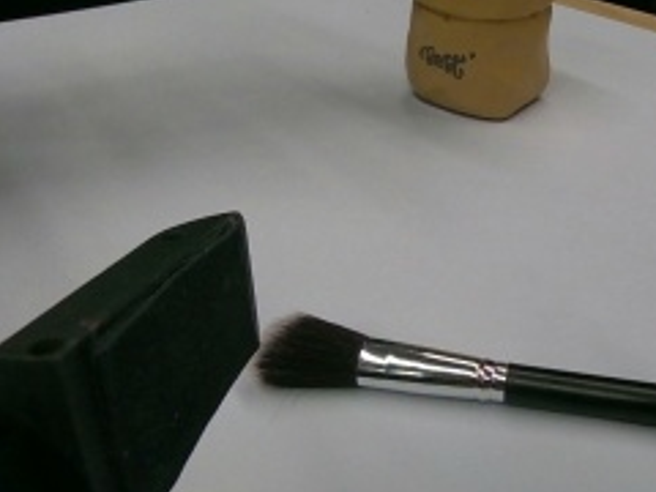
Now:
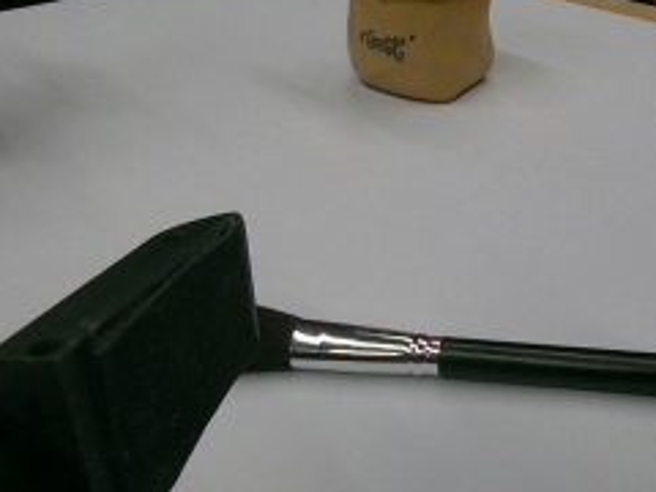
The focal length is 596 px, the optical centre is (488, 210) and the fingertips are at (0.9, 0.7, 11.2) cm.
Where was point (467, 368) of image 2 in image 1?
[532, 397]
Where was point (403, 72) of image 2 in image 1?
[460, 89]
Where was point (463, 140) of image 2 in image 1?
[518, 160]
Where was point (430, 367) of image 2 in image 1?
[495, 394]
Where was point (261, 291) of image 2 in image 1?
[324, 305]
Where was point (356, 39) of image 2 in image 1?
[416, 54]
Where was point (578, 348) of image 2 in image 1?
[645, 383]
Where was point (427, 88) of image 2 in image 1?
[484, 106]
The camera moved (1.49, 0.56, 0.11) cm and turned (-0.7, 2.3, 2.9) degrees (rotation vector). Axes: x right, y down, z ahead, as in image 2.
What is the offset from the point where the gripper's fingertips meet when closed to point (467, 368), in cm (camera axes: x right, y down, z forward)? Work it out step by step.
Same point in image 1: (532, 397)
Lens distortion: small
With the camera's turn undone = (532, 397) rotated by (0.7, -2.3, -2.9) degrees = (517, 387)
Shift in x = 517 − 467 = 50 px
Pixels from centre = 517 − 488 = 29 px
Depth = (focal length × move right − pixels from centre × move ahead) ÷ shift = (596 × 1.49 − 29 × 0.11) ÷ 50 = (888.04 − 3.19) ÷ 50 = 884.85 ÷ 50 = 17.7 cm
Right of the camera = (x − centre x) × depth ÷ focal length = (467 − 488) × 17.7 ÷ 596 = -0.6 cm
Down from the camera = (y − centre y) × depth ÷ focal length = (368 − 210) × 17.7 ÷ 596 = 4.7 cm
Offset = (right, down, depth) − fingertips = (-0.6, 4.7, 17.7) − (0.9, 0.7, 11.2) = (-1.5, 4.0, 6.5) cm
Would closing now pinch that exact spot? no
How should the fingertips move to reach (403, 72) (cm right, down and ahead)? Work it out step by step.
Same point in image 1: (460, 89)
Lens distortion: small
With the camera's turn undone = (460, 89) rotated by (0.7, -2.3, -2.9) degrees = (430, 83)
Shift in x = 430 − 403 = 27 px
Pixels from centre = 430 − 488 = -58 px
Depth = (focal length × move right − pixels from centre × move ahead) ÷ shift = (596 × 1.49 − (-58) × 0.11) ÷ 27 = (888.04 − (-6.38)) ÷ 27 = 894.42 ÷ 27 = 33.1 cm
Right of the camera = (x − centre x) × depth ÷ focal length = (403 − 488) × 33.1 ÷ 596 = -4.7 cm
Down from the camera = (y − centre y) × depth ÷ focal length = (72 − 210) × 33.1 ÷ 596 = -7.7 cm
Offset = (right, down, depth) − fingertips = (-4.7, -7.7, 33.1) − (0.9, 0.7, 11.2) = (-5.6, -8.4, 21.9) cm
Would closing now pinch that exact spot? no
